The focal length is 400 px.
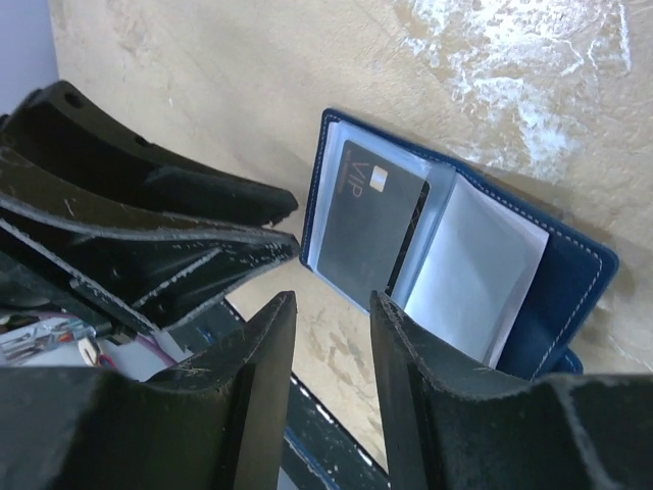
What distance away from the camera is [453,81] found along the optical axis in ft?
0.556

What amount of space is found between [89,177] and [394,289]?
155 mm

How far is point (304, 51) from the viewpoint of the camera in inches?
8.68

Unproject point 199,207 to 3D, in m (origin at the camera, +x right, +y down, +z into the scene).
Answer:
(-0.068, -0.022, 0.202)

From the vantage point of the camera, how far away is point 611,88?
13.4cm

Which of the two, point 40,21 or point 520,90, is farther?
point 40,21

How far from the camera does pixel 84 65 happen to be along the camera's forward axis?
0.443 m

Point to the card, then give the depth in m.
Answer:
(369, 219), 0.206 m

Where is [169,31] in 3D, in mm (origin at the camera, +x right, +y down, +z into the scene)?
(-127, -170, 306)

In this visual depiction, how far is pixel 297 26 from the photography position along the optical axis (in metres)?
0.219

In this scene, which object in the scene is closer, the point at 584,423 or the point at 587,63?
the point at 584,423

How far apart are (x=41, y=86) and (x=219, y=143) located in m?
0.425

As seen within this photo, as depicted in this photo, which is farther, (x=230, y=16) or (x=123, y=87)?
(x=123, y=87)

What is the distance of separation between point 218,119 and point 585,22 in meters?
0.236

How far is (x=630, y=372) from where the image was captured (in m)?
0.154

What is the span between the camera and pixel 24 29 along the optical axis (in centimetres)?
49.4

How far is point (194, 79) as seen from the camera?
302mm

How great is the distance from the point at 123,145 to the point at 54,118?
1.06 inches
